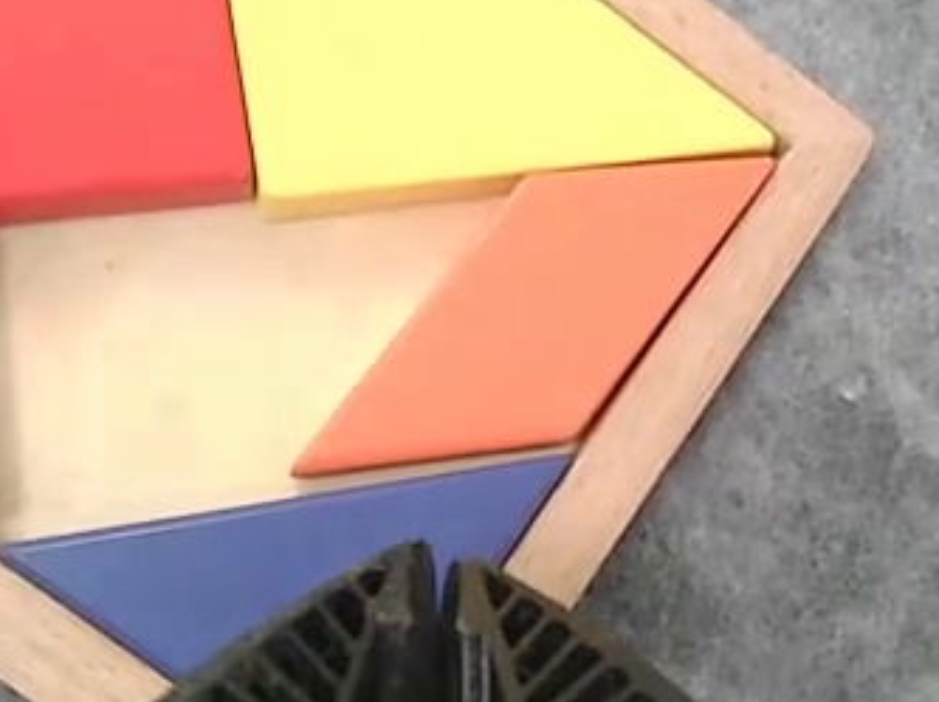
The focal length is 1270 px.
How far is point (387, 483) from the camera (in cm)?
15.5
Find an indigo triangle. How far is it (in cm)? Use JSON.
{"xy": [272, 559], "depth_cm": 15.1}
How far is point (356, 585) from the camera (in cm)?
12.2
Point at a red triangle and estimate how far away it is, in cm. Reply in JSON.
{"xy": [7, 49], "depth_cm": 15.2}
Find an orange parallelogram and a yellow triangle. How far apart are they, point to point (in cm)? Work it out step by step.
Orange parallelogram: pixel (539, 314), depth ≈ 16.1 cm
Yellow triangle: pixel (413, 23), depth ≈ 16.4 cm
Gap across the image ≈ 4.1 cm
Depth gap = 16.4 - 16.1 = 0.3 cm
Total distance = √(gap across the image² + depth gap²) = √(4.1² + 0.3²) = 4.1 cm
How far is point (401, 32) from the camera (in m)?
0.16
